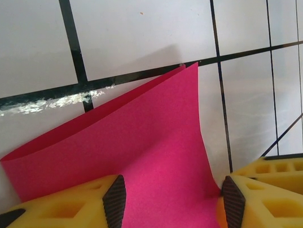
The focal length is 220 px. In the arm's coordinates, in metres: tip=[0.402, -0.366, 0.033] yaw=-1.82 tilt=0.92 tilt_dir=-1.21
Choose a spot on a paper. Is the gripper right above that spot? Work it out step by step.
Paper: pixel (154, 153)
Where the gripper would land: (143, 175)
Offset right in the picture ≈ 0.007 m
Offset up in the picture ≈ 0.010 m
Picture right, in the arm's axes = (cos(yaw), sin(yaw)) = (cos(-1.82), sin(-1.82)) = (-0.247, -0.969)
Picture up, in the arm's axes = (-sin(yaw), cos(yaw)) = (0.969, -0.247)
Move = offset right * picture right + offset up * picture up = 0.007 * (-0.247, -0.969) + 0.010 * (0.969, -0.247) = (0.008, -0.009) m
Goal = tip + move = (0.402, -0.366) + (0.008, -0.009) = (0.410, -0.375) m
Distance to move = sqrt(0.008^2 + (-0.009)^2) = 0.012 m
Lined up (within 0.02 m)? 0.012 < 0.02, so yes
